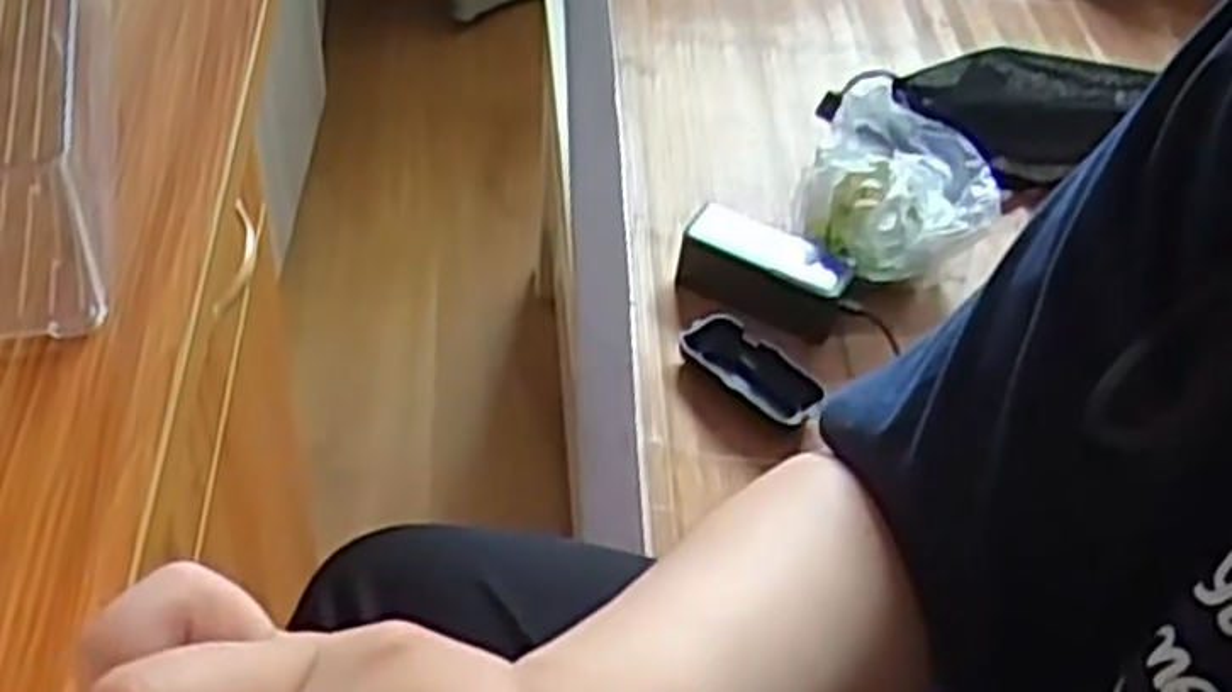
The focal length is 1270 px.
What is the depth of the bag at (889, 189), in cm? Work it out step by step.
Endpoints: (839, 98), (995, 223)
Real size ≈ 15.5 cm
Size in the image = √((995 - 839)² + (223 - 98)²) = 200 px
Distance from the camera = focal length × real size / size in the image = 1270 × 15.5 / 200 = 98.4 cm
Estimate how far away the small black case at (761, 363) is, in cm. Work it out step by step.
Endpoints: (690, 325), (813, 413)
Real size ≈ 11.1 cm
Size in the image = √((813 - 690)² + (413 - 325)²) = 151 px
Distance from the camera = focal length × real size / size in the image = 1270 × 11.1 / 151 = 93.4 cm
